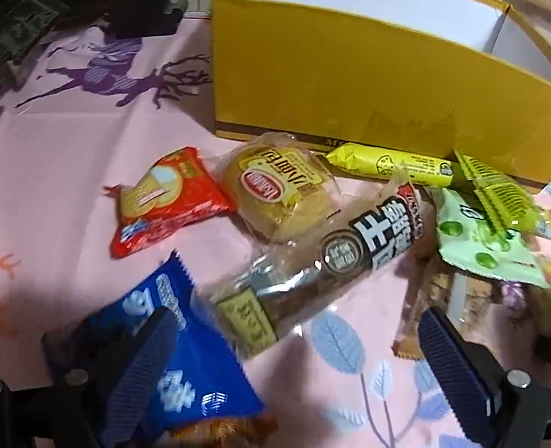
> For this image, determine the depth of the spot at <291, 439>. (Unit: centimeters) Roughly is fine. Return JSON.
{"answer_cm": 15}
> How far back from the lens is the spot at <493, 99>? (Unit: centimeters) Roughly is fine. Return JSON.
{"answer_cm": 19}
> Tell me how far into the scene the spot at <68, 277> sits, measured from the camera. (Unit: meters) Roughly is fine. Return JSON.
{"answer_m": 0.19}
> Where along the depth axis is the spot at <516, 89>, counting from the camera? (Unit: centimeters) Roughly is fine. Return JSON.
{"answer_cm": 17}
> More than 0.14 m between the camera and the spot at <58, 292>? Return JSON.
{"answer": true}
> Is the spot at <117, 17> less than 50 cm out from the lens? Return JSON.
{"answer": true}
